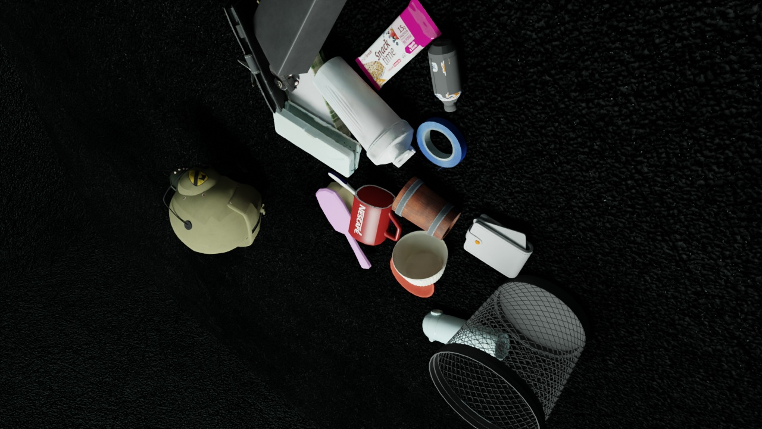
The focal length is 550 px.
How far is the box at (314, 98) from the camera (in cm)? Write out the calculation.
Opposite edges: (320, 52), (348, 136)
Physical size across the line of sight ≈ 17.9 cm
Apparent size = √((348 − 320)² + (136 − 52)²) = 89 px
Depth = focal length × physical size / apparent size = 550 × 17.9 / 89 = 110.6 cm
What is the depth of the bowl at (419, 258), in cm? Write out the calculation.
Opposite edges: (391, 258), (447, 258)
Physical size across the line of sight ≈ 11.8 cm
Apparent size = 447 − 391 = 56 px
Depth = focal length × physical size / apparent size = 550 × 11.8 / 56 = 115.9 cm
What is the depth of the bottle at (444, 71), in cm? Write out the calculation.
Opposite edges: (440, 38), (450, 112)
Physical size across the line of sight ≈ 11.5 cm
Apparent size = √((450 − 440)² + (112 − 38)²) = 75 px
Depth = focal length × physical size / apparent size = 550 × 11.5 / 75 = 84.3 cm
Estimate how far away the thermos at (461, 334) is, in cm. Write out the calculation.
Opposite edges: (422, 323), (510, 346)
Physical size across the line of sight ≈ 20.5 cm
Apparent size = √((510 − 422)² + (346 − 323)²) = 91 px
Depth = focal length × physical size / apparent size = 550 × 20.5 / 91 = 123.9 cm
